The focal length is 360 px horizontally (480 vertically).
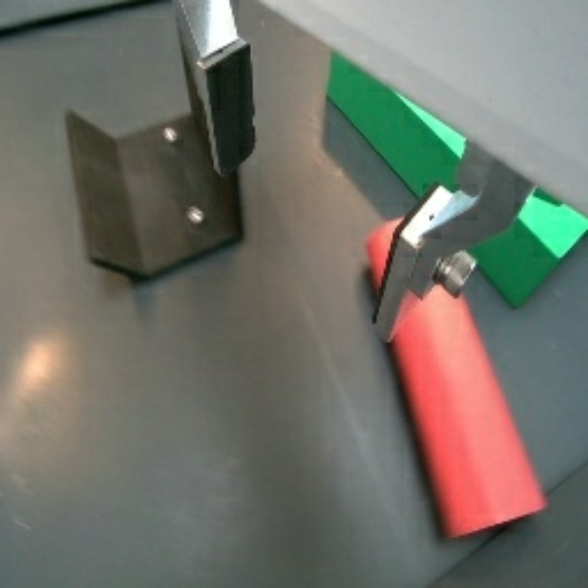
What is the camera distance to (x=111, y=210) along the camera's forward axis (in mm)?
266

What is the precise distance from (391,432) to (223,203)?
0.587 ft

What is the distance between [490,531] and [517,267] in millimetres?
136

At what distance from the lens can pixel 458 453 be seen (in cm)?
19.4

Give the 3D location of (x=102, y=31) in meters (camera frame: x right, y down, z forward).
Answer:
(-0.205, -0.218, 0.392)

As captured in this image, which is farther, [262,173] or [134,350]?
[262,173]

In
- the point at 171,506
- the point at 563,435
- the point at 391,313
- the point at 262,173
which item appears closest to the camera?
the point at 391,313

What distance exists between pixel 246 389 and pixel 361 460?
0.08m

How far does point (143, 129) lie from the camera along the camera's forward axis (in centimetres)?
32.2

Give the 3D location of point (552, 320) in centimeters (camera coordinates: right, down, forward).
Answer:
(20.0, 1.5, 26.7)

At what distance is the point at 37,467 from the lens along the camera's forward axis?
0.21 meters

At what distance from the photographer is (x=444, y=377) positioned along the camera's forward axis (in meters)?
0.21

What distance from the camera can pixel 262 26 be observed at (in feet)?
1.34

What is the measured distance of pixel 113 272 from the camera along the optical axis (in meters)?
0.27

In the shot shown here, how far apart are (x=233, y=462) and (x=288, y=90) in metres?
0.28

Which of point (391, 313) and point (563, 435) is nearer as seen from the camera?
point (391, 313)

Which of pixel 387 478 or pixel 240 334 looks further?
pixel 240 334

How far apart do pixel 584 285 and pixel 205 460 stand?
0.995 ft

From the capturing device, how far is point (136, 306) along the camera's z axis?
25.8cm

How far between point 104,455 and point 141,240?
4.70 inches

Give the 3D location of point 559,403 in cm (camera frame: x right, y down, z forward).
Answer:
(18.5, 5.6, 24.1)

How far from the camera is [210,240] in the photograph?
0.905 ft

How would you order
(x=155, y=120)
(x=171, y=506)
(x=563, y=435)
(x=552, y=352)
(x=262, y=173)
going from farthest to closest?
(x=155, y=120), (x=262, y=173), (x=552, y=352), (x=563, y=435), (x=171, y=506)
